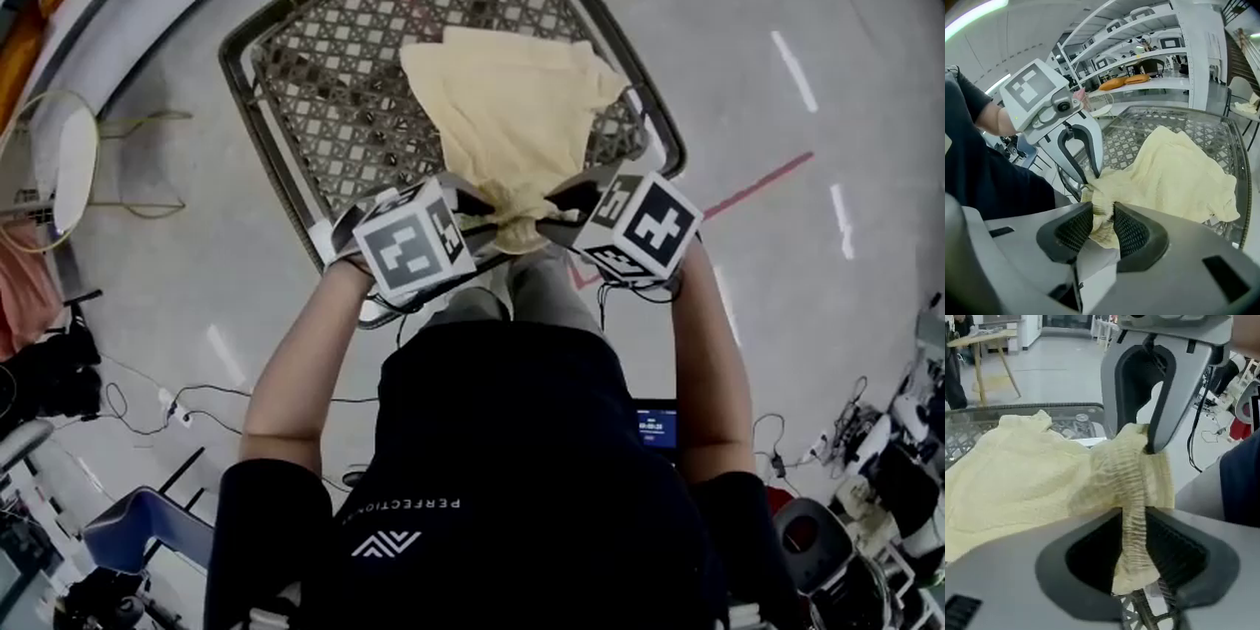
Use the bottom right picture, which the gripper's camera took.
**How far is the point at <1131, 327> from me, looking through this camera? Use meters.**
0.090

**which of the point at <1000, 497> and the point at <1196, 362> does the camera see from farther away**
point at <1000, 497>

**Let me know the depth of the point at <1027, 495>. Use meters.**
0.207

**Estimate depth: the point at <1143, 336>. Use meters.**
0.090

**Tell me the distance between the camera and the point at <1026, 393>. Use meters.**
1.640

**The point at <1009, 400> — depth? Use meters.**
1.502

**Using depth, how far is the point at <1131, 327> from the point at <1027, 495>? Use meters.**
0.233

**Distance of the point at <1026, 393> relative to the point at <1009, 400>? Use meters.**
0.245

